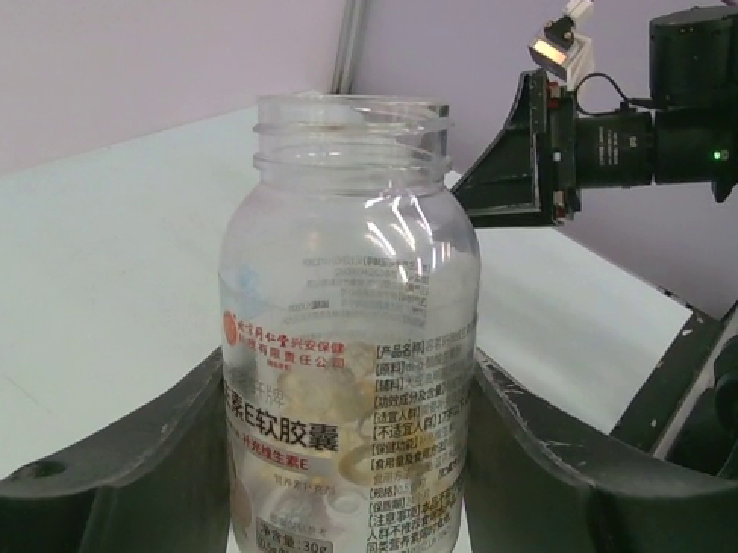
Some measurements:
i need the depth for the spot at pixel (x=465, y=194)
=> Roughly 457mm.
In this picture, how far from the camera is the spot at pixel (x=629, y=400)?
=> Roughly 629mm.
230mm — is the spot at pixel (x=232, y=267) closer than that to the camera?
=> Yes.
